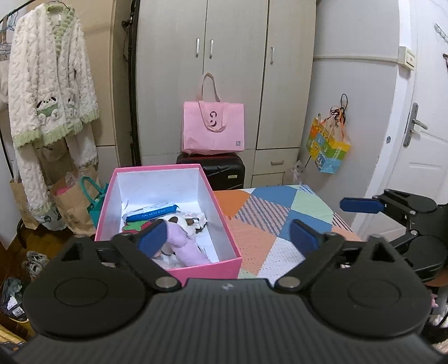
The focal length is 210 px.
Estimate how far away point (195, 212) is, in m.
0.50
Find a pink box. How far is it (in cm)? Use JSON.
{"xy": [182, 185], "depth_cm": 49.7}
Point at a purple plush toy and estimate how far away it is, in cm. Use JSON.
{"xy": [189, 254], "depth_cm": 28.6}
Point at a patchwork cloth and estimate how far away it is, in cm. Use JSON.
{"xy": [260, 215], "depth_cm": 50.9}
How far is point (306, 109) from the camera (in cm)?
126.8
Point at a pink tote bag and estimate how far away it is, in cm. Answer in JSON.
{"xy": [212, 126], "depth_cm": 103.5}
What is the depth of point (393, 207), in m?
0.17
